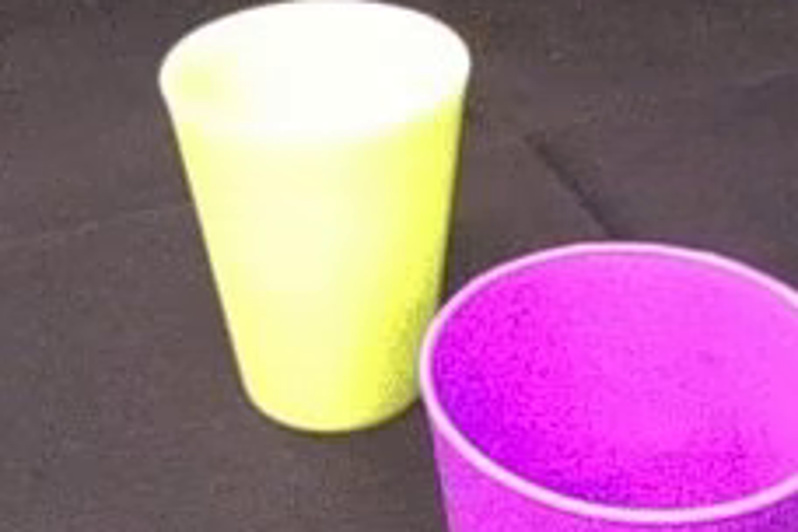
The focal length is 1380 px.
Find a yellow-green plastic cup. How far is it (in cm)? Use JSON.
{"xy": [330, 309], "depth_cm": 28.6}
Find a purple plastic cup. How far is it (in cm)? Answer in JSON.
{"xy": [638, 404], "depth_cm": 24.2}
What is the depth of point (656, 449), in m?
0.246
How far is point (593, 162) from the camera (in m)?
0.412
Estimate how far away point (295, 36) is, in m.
0.309
